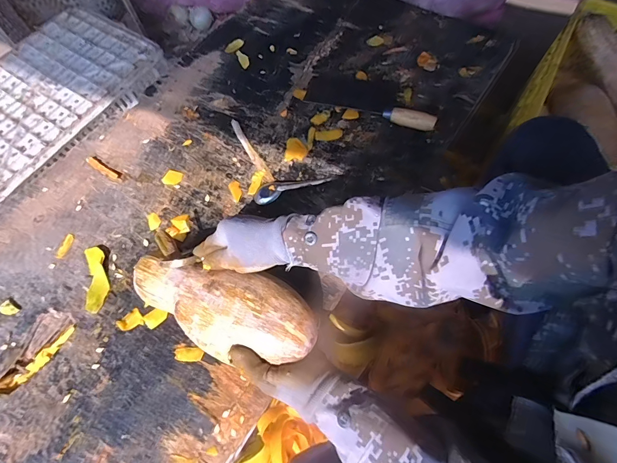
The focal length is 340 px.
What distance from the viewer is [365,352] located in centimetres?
58.4

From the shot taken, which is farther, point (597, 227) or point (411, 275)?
point (411, 275)

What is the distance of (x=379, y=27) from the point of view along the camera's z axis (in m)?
0.800

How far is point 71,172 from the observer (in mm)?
658

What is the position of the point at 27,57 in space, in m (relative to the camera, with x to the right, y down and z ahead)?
(-0.688, -0.427, 0.824)

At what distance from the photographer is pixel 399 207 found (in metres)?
0.361

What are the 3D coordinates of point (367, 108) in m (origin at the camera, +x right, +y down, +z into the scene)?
(0.119, -0.247, 0.672)

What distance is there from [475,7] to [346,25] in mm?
766

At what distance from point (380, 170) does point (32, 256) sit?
63.5 cm

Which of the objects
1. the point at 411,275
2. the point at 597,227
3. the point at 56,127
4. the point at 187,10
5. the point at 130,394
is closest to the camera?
the point at 597,227

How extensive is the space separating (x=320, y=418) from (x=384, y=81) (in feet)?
2.120

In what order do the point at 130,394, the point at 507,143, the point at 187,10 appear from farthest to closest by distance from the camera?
1. the point at 187,10
2. the point at 507,143
3. the point at 130,394

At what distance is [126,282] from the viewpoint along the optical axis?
56.1 cm

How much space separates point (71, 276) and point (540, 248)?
0.664 meters

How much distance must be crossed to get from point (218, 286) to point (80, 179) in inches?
17.05

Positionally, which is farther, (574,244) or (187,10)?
(187,10)

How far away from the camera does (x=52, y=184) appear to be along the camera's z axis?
2.139 feet

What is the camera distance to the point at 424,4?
1.166 m

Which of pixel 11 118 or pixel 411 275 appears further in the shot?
pixel 11 118

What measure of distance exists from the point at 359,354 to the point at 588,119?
0.878 m

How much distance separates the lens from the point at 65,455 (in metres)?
0.464

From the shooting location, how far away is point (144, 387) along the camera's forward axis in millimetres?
493

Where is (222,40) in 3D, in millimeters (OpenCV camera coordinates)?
(-202, -447, 785)
